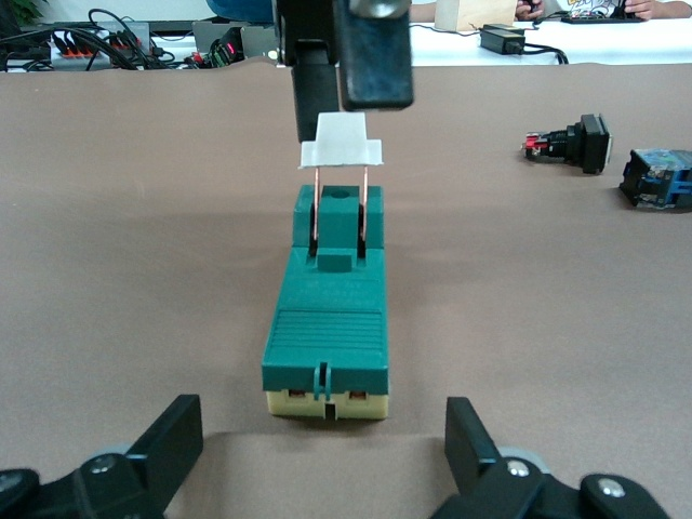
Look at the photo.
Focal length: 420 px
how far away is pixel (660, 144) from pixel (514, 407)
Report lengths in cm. 35.9 centimeters
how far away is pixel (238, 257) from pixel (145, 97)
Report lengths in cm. 40.8 centimeters
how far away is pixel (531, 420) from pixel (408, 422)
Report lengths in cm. 4.6 centimeters
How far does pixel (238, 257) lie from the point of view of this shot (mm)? 241 millimeters
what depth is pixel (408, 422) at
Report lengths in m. 0.154 meters
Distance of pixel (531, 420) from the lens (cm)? 15.5 centimeters
